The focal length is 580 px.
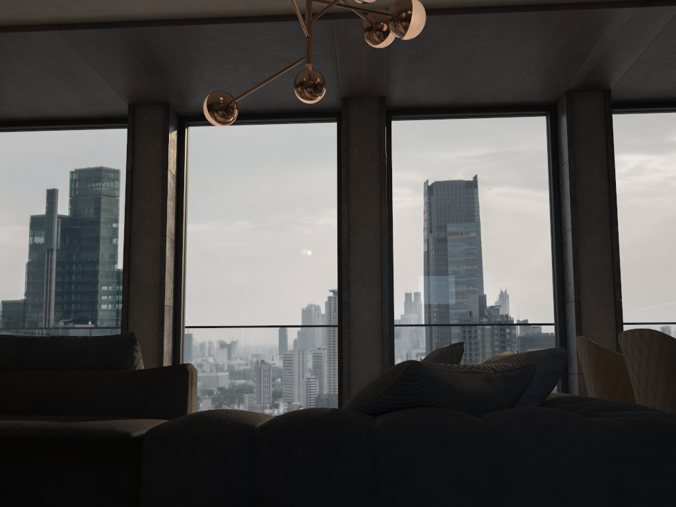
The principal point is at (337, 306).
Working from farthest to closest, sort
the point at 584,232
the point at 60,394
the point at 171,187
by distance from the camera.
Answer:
the point at 171,187, the point at 584,232, the point at 60,394

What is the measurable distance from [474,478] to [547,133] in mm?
4932

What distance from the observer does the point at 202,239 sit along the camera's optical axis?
535 centimetres

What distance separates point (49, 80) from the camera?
4.76 m

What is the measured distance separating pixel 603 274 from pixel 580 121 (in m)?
1.33

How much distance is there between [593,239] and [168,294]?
12.0ft

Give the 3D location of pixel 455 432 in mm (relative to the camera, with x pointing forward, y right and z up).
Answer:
(1027, 208, -220)

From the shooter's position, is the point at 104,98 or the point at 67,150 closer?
the point at 104,98

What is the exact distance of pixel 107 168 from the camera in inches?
216

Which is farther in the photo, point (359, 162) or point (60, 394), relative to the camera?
point (359, 162)

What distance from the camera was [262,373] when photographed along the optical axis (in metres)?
5.20

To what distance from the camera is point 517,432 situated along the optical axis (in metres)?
1.02

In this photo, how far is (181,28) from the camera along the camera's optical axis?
4.03 meters

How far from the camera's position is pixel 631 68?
4.60 meters

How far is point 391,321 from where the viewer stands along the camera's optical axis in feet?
16.8

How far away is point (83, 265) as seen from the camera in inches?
212

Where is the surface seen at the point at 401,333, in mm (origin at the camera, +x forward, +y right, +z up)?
(5156, 558, -231)

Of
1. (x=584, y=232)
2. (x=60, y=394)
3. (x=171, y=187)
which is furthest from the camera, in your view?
(x=171, y=187)

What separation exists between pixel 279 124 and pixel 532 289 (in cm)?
274

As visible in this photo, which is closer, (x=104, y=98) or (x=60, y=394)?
(x=60, y=394)

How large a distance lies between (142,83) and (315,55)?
1.51 m

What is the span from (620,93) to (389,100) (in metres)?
1.99

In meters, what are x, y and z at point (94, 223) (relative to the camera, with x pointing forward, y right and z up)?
(5.43, -2.27, 0.78)
